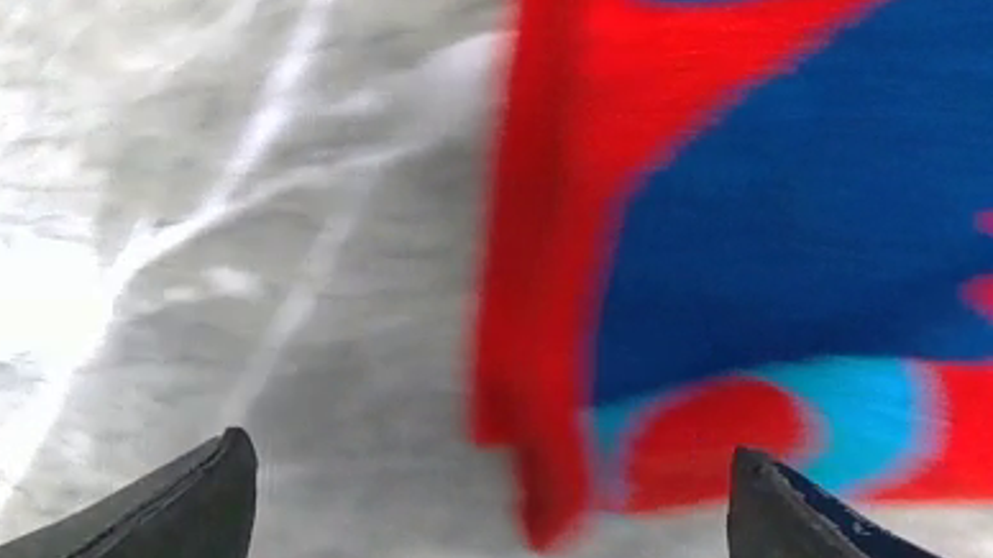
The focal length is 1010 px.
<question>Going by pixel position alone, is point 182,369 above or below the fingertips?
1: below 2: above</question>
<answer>2</answer>
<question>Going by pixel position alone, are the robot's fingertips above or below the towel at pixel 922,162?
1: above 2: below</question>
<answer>2</answer>
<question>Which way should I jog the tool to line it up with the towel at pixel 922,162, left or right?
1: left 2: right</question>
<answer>2</answer>
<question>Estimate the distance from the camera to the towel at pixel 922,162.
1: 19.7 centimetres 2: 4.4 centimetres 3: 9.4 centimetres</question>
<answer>1</answer>
